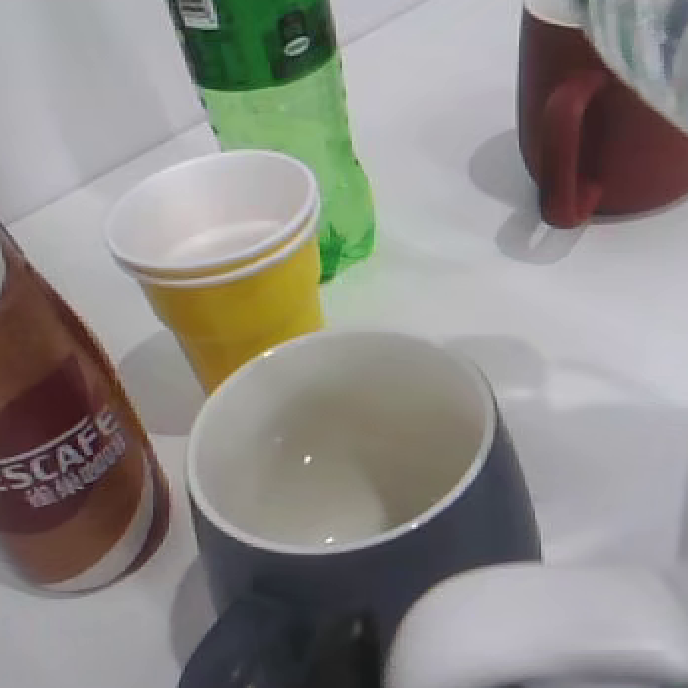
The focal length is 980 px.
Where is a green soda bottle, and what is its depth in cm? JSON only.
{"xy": [271, 94], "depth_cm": 37.5}
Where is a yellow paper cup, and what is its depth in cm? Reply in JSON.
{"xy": [219, 261], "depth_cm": 30.6}
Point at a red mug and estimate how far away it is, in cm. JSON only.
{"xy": [597, 122], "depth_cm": 39.6}
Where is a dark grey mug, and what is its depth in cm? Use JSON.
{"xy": [350, 480], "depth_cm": 28.6}
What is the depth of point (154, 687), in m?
0.290
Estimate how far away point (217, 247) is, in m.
0.355
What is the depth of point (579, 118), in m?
0.383
